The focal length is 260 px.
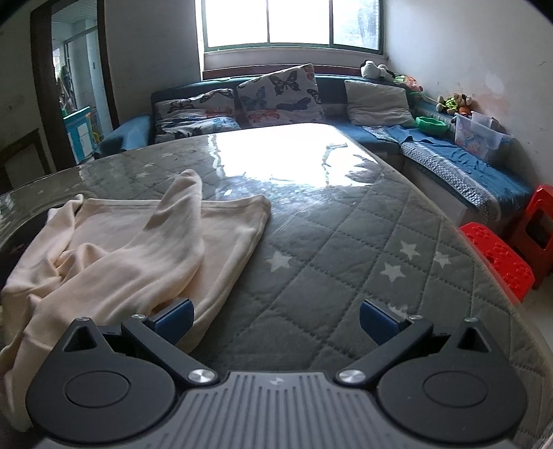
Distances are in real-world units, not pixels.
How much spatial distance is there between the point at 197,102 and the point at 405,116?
1.625 m

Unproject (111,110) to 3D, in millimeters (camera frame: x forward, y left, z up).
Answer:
(1647, 1416, 1113)

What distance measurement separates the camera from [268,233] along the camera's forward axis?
0.257m

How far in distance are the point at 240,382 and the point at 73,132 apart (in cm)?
351.4

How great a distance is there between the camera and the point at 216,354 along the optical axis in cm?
15.6

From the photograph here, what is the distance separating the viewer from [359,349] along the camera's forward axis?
0.156 m

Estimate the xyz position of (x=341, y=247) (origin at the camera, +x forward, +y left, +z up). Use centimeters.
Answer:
(23.7, -6.1, -0.7)

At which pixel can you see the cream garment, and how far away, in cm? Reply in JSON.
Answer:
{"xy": [121, 249], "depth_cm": 22.2}

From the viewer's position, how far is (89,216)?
29.5cm

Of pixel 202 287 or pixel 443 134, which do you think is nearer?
pixel 202 287

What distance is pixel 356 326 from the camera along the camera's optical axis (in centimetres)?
17.2

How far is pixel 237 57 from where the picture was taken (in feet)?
6.830

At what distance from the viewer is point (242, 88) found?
166.4cm

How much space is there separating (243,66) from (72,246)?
8.171 feet

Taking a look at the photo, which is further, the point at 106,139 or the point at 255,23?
the point at 255,23

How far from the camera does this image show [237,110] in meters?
1.743

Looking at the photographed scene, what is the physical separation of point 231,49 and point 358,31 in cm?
147.7

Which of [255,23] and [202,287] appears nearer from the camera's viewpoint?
[202,287]
